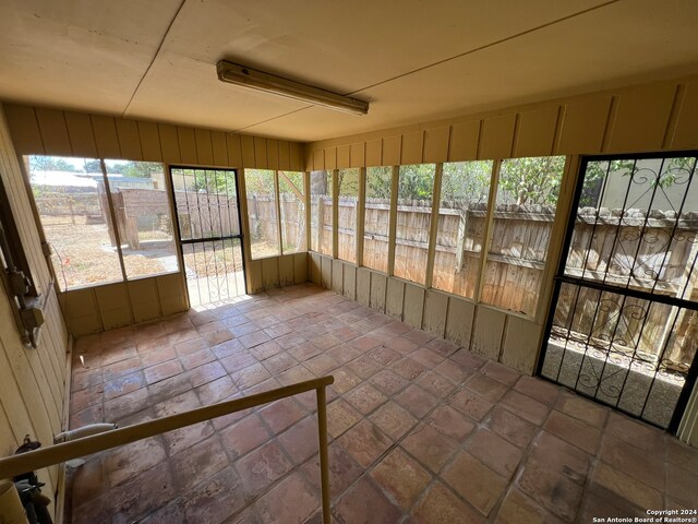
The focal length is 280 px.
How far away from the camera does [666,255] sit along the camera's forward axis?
2.15m

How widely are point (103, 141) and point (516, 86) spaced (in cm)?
415

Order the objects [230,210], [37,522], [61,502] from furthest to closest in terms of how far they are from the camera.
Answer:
[230,210] > [61,502] > [37,522]

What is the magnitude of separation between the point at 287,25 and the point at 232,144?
10.5 feet

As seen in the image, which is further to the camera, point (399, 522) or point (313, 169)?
point (313, 169)

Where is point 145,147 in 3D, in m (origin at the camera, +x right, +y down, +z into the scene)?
(-2.49, -1.39, 3.42)

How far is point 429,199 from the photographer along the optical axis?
11.2 feet

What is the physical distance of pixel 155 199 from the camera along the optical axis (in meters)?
3.64

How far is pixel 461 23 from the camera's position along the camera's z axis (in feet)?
4.19

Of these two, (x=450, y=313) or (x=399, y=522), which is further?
(x=450, y=313)

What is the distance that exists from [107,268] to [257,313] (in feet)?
6.21

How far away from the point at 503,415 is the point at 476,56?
8.38 feet

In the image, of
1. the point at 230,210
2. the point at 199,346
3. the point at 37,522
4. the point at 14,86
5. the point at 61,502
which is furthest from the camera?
the point at 230,210

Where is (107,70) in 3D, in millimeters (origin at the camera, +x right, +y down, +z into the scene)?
(-1624, -1287, 1879)

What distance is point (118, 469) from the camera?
1792 millimetres

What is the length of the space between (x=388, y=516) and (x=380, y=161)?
3509 mm

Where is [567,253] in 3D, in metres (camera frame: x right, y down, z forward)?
(1.94, -0.07, 2.48)

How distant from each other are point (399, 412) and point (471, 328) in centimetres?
139

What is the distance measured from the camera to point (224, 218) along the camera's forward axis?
4.33 meters

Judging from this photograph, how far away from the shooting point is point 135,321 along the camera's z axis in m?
3.69

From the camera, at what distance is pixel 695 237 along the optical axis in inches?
79.7

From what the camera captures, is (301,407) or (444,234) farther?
(444,234)

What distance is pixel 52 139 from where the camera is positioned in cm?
288
